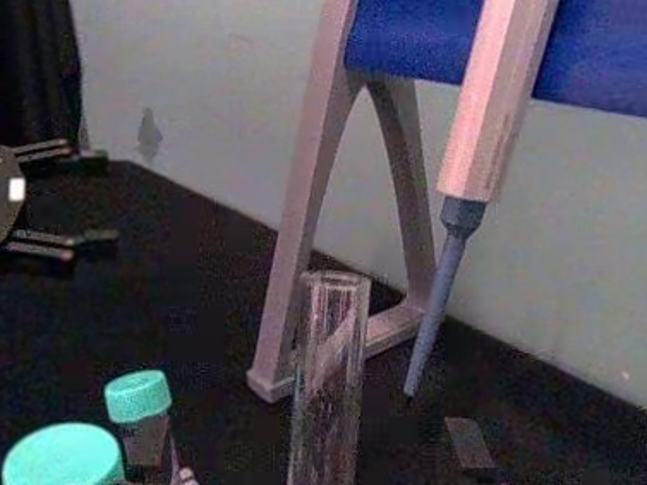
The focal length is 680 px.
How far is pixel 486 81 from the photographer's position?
0.895 feet

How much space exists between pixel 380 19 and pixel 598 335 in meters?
0.245

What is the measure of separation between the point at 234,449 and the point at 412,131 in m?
0.223

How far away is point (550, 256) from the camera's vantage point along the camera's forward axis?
0.455m

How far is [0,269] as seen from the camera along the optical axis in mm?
370

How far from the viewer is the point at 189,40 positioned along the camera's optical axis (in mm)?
722

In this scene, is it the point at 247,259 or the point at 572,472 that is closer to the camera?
the point at 572,472

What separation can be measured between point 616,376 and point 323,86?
0.261 meters

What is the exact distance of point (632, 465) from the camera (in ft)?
1.244

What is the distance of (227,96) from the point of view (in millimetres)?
698

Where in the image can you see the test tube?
[323, 420]

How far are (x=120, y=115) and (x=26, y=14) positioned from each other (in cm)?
19.6

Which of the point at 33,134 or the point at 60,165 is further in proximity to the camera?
the point at 33,134

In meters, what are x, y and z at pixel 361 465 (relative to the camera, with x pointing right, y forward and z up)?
(0.020, 0.380, -0.124)

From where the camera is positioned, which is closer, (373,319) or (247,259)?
(373,319)

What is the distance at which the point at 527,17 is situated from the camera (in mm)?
267

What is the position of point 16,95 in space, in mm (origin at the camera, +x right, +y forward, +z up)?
(-439, 931, 211)

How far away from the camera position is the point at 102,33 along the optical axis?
2.872 ft
